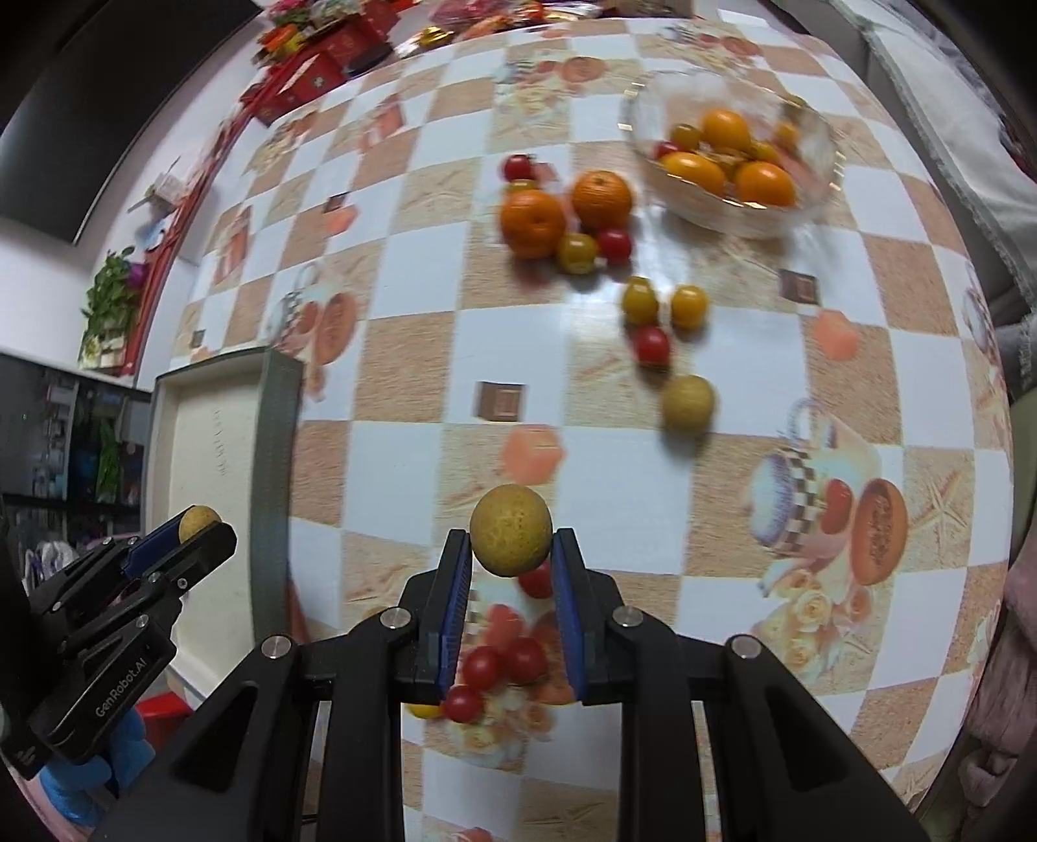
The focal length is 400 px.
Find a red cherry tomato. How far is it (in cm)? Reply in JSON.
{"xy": [524, 659], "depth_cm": 16.2}
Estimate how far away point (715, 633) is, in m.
0.15
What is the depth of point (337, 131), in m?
0.30
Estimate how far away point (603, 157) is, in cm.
20.4
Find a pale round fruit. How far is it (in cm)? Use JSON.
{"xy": [509, 524], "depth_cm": 10.7}
